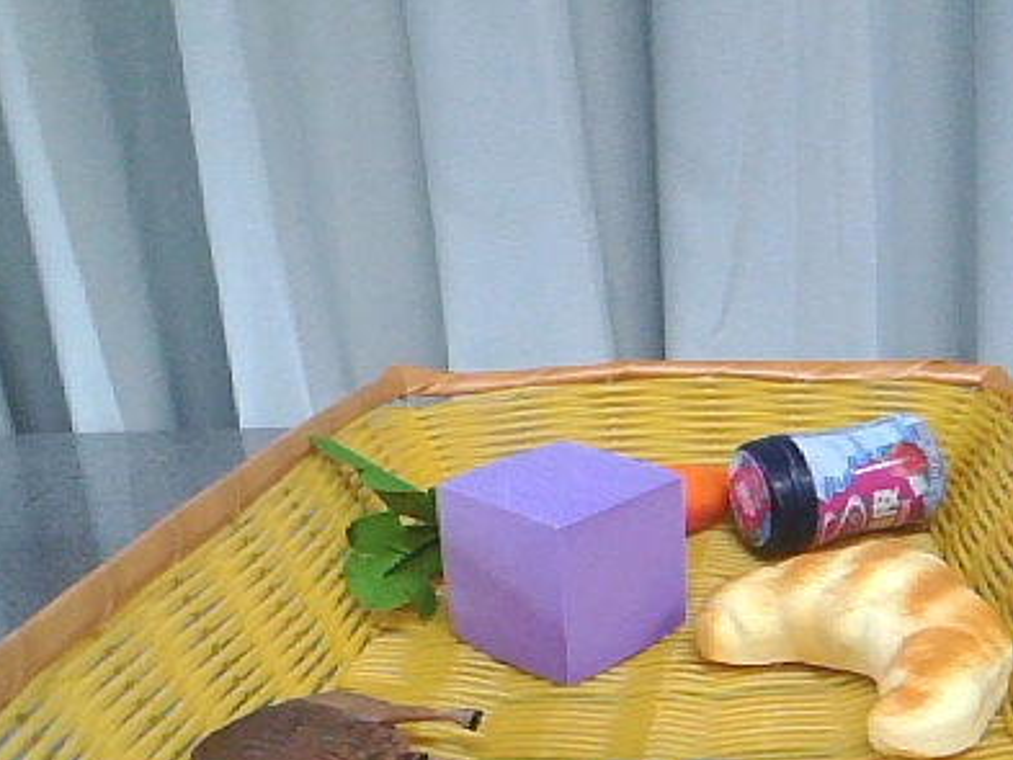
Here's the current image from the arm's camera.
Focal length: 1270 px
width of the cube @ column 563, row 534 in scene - 79mm.
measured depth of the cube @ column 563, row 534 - 385mm.
